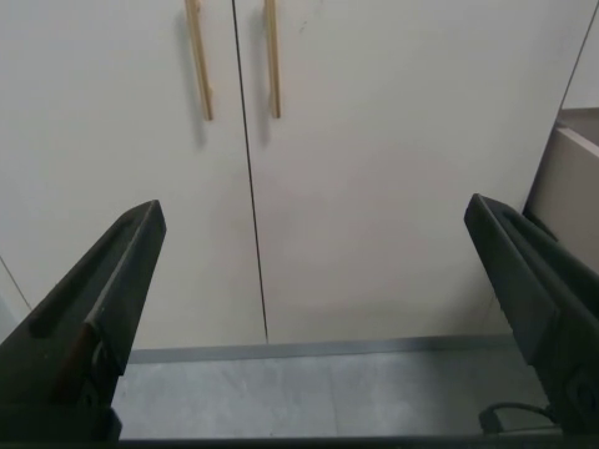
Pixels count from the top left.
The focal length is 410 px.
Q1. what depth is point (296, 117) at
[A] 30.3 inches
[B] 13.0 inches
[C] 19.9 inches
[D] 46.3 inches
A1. C

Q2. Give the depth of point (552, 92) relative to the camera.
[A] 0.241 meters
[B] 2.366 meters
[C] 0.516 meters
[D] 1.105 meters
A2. C

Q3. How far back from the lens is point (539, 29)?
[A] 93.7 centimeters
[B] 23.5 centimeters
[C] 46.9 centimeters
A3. C

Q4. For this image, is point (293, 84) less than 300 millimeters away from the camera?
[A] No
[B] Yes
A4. A

